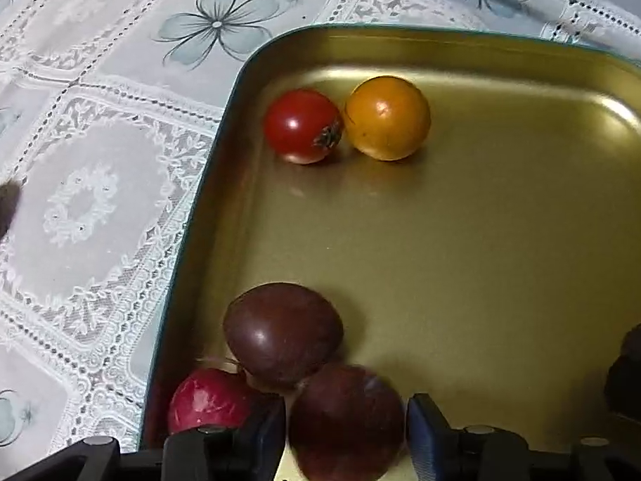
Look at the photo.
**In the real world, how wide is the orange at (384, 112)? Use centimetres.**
3.7 cm

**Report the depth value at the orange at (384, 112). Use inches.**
8.5 in

